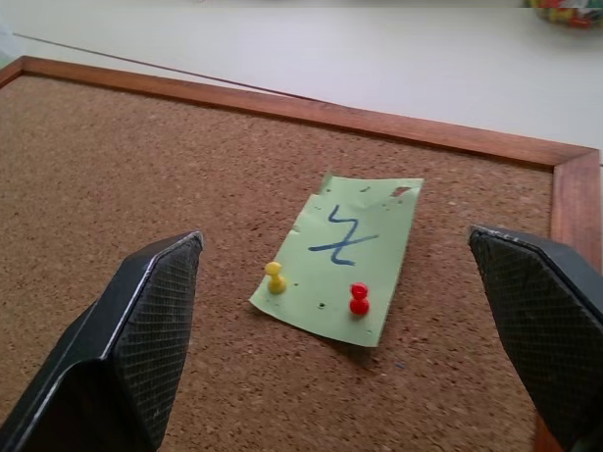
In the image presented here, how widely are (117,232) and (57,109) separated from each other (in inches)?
5.14

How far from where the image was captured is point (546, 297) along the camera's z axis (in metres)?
0.07

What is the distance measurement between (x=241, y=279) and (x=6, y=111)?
0.22m

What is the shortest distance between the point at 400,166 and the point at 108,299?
0.15 meters

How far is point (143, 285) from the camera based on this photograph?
68 millimetres

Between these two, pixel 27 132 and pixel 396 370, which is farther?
pixel 27 132

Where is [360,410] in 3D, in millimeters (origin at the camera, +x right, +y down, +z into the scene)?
(18, 58, 120)

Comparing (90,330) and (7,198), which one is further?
(7,198)

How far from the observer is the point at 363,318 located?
138mm

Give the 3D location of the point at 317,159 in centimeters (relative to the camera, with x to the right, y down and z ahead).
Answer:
(0.8, -3.3, 19.4)

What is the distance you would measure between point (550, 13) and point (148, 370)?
0.31 m

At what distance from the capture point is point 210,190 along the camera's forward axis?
18.8 centimetres

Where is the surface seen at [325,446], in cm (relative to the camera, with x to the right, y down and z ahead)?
(0.7, 6.6, 11.5)

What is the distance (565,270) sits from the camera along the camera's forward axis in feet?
0.23

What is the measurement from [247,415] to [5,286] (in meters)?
0.12

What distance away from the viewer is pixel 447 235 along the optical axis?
15.8 centimetres

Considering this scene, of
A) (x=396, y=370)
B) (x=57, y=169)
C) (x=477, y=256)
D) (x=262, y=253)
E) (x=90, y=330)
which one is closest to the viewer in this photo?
(x=90, y=330)

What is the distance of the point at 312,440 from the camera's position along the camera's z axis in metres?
0.12

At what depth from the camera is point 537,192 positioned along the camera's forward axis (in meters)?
0.17

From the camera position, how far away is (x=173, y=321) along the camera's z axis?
77mm

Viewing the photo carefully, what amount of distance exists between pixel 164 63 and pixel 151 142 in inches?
2.97

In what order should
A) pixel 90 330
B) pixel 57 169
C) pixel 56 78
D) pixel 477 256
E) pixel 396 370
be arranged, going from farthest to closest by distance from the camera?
pixel 56 78, pixel 57 169, pixel 396 370, pixel 477 256, pixel 90 330

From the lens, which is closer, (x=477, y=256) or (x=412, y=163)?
(x=477, y=256)
